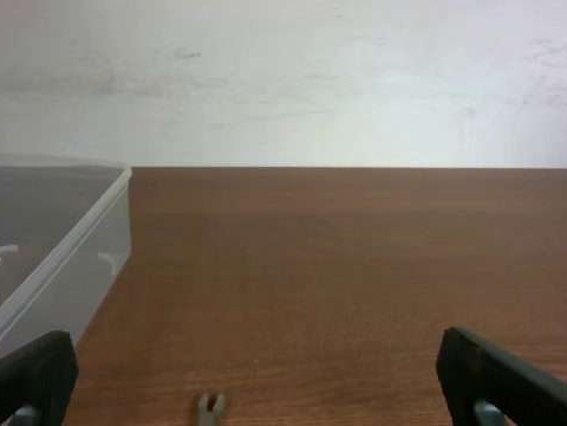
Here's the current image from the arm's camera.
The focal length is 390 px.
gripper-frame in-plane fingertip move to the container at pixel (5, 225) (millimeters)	left 279 / down 123
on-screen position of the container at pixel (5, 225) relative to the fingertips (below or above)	above
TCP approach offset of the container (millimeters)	297
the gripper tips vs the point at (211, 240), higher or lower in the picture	lower
